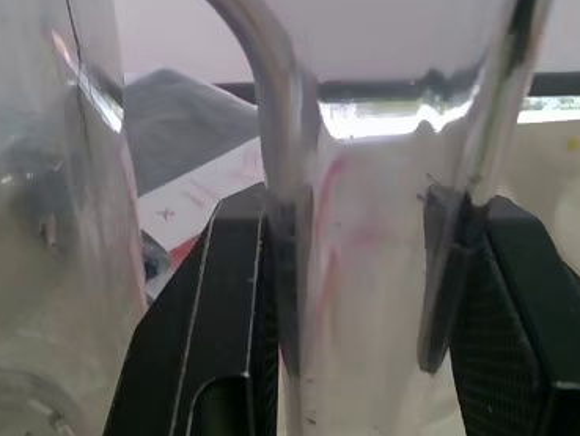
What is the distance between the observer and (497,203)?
3.15 inches

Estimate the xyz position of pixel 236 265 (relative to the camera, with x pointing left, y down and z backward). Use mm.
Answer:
(6, 5, -70)

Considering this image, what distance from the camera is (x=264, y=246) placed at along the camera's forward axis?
7.4cm

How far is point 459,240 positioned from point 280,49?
0.031m

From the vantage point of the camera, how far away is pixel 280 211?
7.8 centimetres

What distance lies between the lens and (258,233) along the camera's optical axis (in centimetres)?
7.4

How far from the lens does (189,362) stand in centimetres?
6.2

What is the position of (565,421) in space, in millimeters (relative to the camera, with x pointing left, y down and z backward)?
(-26, 19, -62)

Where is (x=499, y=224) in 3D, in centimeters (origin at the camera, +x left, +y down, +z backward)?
(-2.5, 0.1, -7.6)

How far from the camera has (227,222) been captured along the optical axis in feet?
0.248

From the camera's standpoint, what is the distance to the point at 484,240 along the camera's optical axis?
76 mm

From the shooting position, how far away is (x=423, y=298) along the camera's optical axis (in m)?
0.082

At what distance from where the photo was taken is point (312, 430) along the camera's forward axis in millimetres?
101
